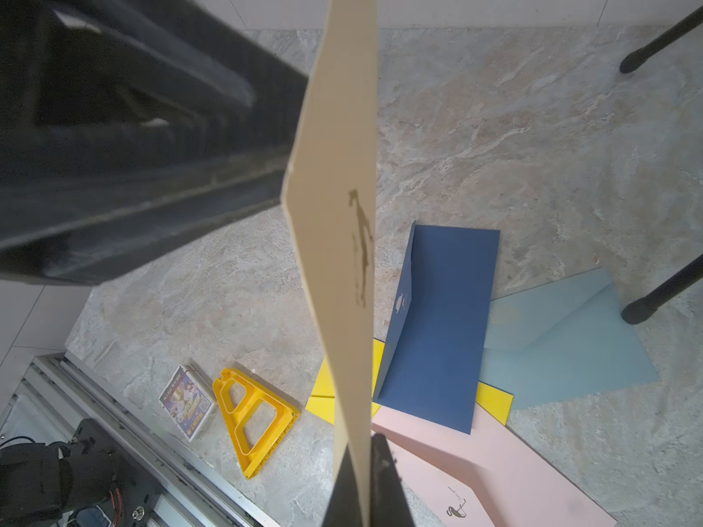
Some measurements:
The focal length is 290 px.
| viewer distance to the yellow envelope at pixel x=496, y=401 | 320 millimetres |
| distance from camera to the navy envelope at pixel x=428, y=374 | 345 millimetres |
| the navy envelope at pixel x=428, y=374 width | 113 millimetres |
| the yellow envelope at pixel x=496, y=401 distance from the navy envelope at pixel x=428, y=374 | 75 millimetres |
